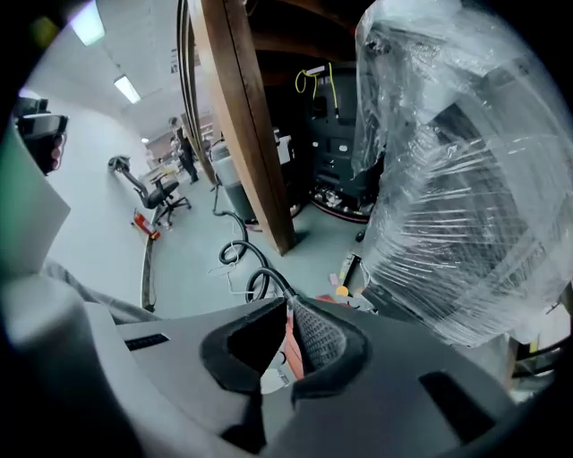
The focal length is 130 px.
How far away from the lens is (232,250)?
3.419 ft

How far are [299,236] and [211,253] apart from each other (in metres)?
0.772

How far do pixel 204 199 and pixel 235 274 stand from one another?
1.589m

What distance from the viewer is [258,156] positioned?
0.489m

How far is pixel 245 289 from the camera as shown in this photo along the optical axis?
80.9 centimetres

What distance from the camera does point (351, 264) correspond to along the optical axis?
2.346ft

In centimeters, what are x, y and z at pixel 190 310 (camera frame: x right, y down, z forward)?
(-69.3, 57.2, 74.6)

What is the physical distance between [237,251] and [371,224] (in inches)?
36.11

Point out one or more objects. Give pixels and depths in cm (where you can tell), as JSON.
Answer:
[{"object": "red vacuum cleaner", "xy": [293, 351]}, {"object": "black hose", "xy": [255, 273], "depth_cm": 74.3}]

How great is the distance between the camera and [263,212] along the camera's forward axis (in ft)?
2.138

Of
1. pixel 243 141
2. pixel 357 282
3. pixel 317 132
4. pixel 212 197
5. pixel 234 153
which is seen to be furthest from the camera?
pixel 212 197

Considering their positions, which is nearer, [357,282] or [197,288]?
[357,282]

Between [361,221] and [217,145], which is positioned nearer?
[217,145]

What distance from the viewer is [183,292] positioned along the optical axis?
85.6cm

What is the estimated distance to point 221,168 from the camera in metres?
0.751

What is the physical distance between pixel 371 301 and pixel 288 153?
100.8cm

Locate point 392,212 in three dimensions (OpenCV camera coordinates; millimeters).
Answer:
(253, -43, 278)

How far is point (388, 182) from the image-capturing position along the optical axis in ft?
1.002
